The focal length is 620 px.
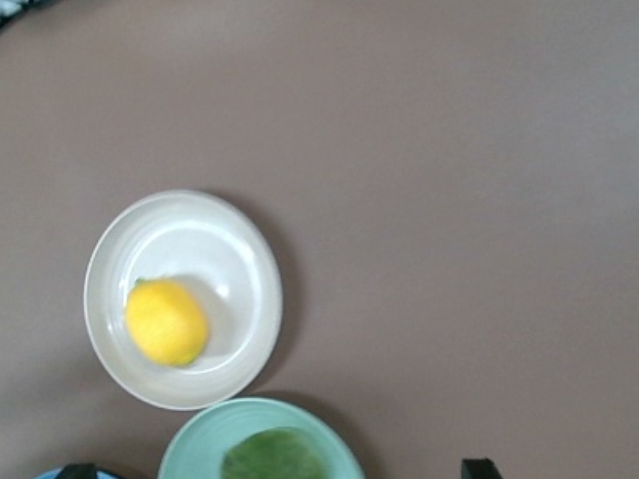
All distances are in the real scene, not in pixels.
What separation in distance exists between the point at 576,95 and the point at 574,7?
71 millimetres

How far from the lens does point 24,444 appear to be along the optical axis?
2.039 ft

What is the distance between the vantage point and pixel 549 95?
489mm

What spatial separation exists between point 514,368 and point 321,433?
0.558ft

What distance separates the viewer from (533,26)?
1.617 feet

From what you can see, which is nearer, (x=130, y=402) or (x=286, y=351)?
(x=286, y=351)

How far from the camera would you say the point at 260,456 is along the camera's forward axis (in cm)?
54.1

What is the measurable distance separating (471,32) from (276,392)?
0.352m

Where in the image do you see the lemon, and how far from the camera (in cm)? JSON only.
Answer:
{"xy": [165, 321], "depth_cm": 52.4}

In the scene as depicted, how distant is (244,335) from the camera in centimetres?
54.7

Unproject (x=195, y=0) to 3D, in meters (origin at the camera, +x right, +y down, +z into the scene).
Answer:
(-0.115, -0.223, 0.573)

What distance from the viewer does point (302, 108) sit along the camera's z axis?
0.545 m

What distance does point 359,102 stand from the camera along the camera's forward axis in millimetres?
531

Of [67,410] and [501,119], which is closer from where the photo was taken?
[501,119]

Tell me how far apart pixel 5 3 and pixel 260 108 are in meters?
0.293

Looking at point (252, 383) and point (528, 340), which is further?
point (252, 383)

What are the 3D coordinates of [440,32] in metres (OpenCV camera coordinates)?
(0.101, -0.173, 0.513)

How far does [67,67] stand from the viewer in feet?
2.002
